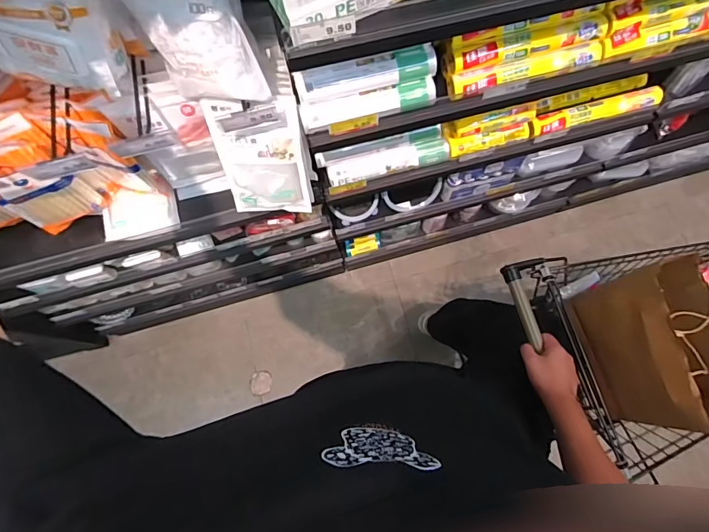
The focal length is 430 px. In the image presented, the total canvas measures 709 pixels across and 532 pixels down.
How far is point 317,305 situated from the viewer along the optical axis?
1746mm

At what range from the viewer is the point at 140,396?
5.710 feet

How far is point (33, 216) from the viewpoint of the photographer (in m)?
0.948

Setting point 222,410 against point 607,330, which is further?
point 222,410

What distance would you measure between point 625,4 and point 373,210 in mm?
778

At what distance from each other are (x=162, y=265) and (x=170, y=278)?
0.182 meters

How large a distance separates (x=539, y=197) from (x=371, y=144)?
0.894 metres

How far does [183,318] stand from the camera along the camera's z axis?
1.688m

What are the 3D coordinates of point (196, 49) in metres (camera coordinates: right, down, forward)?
(-0.228, -0.316, 0.645)

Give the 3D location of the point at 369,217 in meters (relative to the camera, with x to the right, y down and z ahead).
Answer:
(0.049, -0.151, 1.336)

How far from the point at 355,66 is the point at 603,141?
93.2cm

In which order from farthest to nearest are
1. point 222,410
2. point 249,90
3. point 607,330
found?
point 222,410 → point 607,330 → point 249,90

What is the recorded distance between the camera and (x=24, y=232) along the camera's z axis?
1065mm

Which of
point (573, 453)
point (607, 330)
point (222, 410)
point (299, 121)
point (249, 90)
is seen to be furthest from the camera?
point (222, 410)

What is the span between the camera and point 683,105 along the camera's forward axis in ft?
3.651

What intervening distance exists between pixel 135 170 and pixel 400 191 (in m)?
0.691

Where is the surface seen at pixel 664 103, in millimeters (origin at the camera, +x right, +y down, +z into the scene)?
(831, -436, 1102)

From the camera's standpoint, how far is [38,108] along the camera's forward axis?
811 millimetres

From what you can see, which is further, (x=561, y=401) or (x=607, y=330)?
(x=607, y=330)

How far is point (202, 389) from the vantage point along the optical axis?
1658mm

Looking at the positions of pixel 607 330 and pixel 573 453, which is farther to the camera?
pixel 607 330

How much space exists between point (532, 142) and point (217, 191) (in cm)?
79.0

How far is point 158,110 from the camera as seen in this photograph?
0.815m
